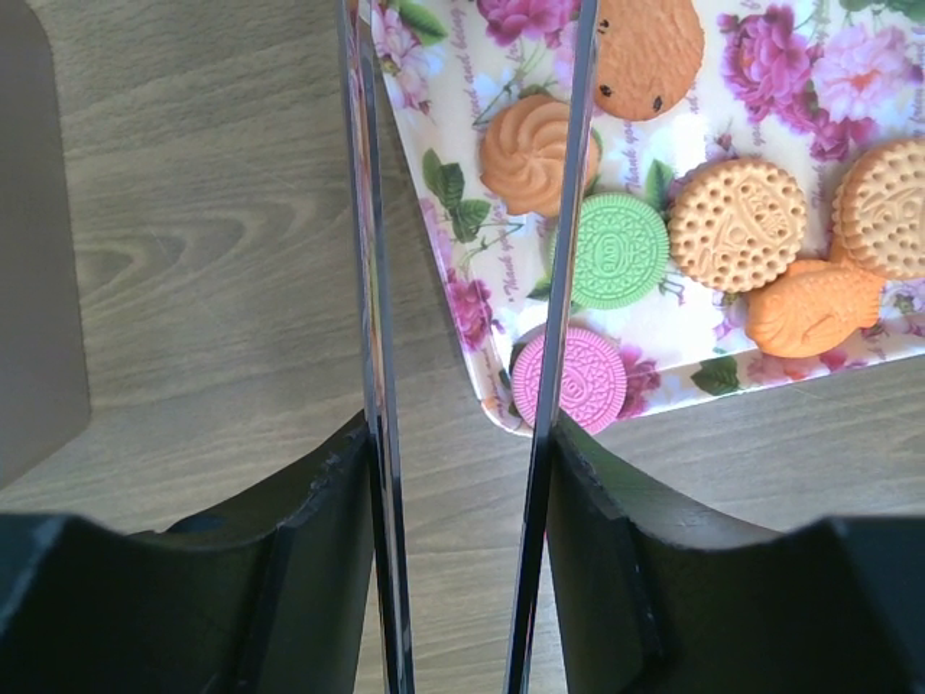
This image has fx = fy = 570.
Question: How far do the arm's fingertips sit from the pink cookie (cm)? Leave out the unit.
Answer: 8.8

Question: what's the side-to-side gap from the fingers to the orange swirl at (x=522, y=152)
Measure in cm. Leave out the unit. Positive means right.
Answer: 2.1

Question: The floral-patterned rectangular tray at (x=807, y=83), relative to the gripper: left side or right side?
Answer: right

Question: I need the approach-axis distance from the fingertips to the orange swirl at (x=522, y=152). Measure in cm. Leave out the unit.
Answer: 9.5

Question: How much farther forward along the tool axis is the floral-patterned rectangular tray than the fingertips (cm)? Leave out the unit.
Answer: 11.3

